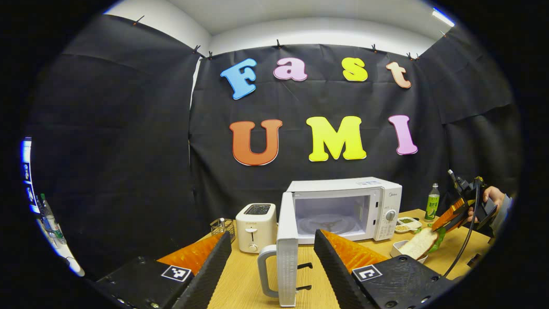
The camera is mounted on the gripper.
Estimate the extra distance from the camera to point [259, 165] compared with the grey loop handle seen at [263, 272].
76.0 cm farther.
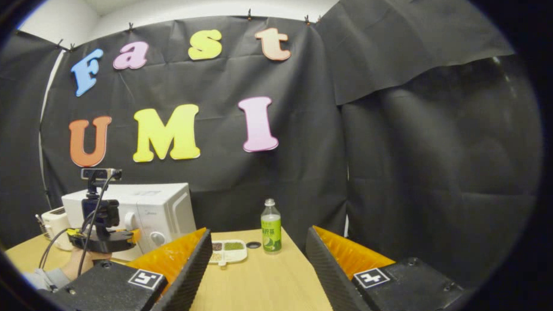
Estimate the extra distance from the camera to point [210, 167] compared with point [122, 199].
45.0 cm farther.
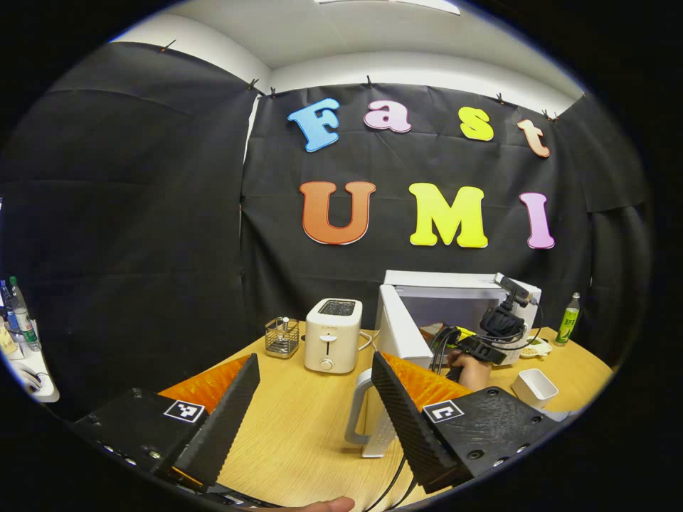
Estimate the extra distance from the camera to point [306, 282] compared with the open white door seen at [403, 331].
70.7 cm farther.
